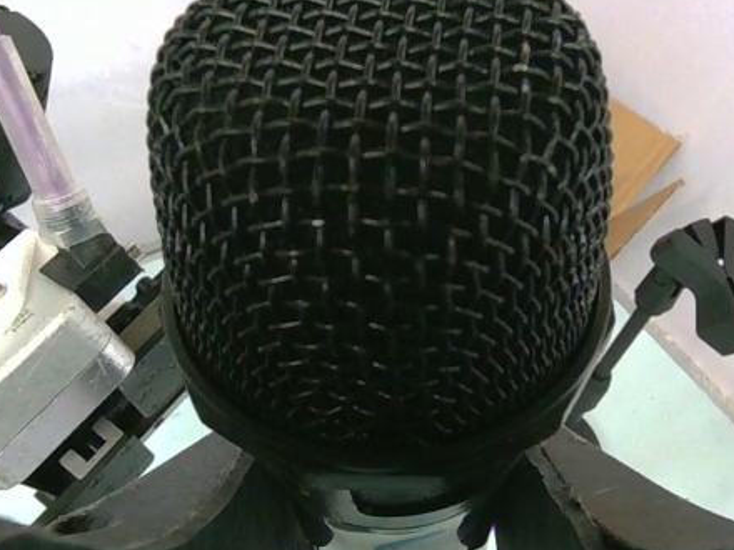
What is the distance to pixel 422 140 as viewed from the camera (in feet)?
0.204

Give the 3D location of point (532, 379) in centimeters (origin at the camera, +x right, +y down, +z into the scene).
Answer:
(1.8, 1.1, 7.7)

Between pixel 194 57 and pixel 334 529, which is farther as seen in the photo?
pixel 334 529

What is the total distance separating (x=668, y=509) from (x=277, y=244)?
50 mm

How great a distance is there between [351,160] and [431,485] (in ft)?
0.134

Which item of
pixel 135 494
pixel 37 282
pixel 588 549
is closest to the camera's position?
pixel 588 549

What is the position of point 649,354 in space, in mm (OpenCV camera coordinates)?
(298, 84, 739)

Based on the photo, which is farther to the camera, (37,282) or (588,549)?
(37,282)

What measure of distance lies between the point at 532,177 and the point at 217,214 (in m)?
0.029

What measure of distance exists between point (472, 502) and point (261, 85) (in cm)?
6.3

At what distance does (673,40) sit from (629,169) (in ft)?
0.388

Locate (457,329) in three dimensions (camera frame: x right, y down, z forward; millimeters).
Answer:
(9, 5, 70)

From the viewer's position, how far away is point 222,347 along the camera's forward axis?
3.02 inches

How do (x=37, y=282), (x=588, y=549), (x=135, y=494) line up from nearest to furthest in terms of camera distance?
1. (x=588, y=549)
2. (x=135, y=494)
3. (x=37, y=282)

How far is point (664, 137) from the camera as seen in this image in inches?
26.26

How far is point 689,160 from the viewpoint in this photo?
0.665 meters

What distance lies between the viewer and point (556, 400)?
79 mm

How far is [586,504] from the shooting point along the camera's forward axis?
78mm

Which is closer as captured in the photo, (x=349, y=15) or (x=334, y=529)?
(x=349, y=15)

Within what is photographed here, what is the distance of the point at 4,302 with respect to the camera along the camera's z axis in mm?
164

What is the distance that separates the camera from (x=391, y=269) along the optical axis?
0.214ft

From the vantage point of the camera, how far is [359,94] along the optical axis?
0.205 feet

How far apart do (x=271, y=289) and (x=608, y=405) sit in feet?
2.240
